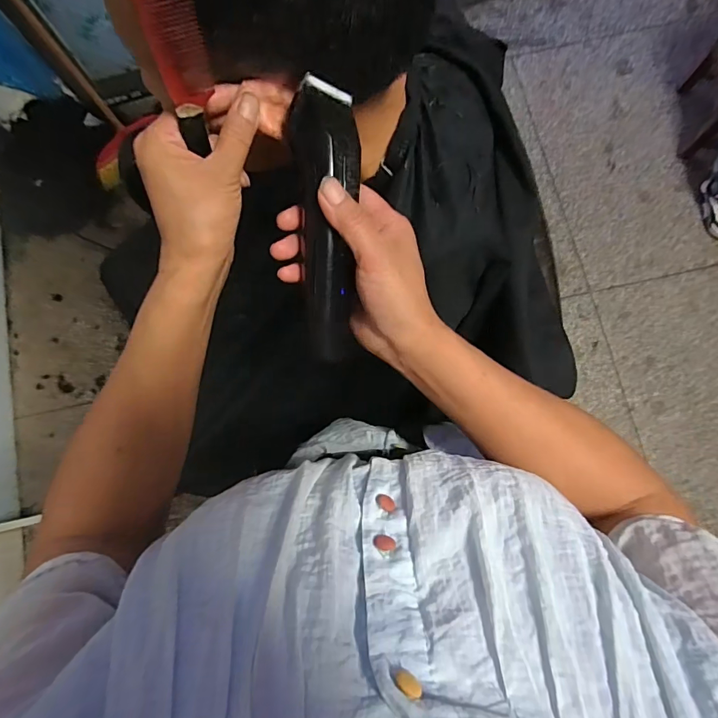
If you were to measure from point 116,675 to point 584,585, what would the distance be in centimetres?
19.9

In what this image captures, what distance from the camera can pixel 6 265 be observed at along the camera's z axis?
4.730 feet

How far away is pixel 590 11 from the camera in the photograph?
60.53 inches

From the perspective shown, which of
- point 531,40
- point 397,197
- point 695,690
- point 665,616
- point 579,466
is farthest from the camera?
point 531,40

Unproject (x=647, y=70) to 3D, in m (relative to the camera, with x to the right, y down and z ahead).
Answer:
(0.998, -0.996, 1.494)

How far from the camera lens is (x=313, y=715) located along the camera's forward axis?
0.15m

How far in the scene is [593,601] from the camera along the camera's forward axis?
188mm

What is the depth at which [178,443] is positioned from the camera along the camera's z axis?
316 millimetres

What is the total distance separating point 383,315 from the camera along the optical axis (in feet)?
0.90

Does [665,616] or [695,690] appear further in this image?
[665,616]

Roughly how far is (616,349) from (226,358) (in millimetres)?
1235

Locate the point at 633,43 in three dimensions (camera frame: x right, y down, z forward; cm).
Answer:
(96.3, -110.8, 152.0)

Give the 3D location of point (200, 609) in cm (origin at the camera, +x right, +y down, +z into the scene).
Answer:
(-6.9, 10.9, 18.9)

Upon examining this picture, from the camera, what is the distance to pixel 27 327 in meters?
1.37

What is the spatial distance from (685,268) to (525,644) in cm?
156.9

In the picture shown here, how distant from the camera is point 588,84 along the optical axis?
4.927 feet

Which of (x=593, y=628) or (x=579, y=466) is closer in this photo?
(x=593, y=628)

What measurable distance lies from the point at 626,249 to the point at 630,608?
4.858 feet

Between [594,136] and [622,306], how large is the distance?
60.1 cm

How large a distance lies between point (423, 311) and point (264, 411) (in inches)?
14.48

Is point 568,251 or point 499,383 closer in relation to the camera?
point 499,383

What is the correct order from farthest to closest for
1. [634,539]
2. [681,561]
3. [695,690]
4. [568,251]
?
1. [568,251]
2. [634,539]
3. [681,561]
4. [695,690]

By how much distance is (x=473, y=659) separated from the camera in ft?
0.55
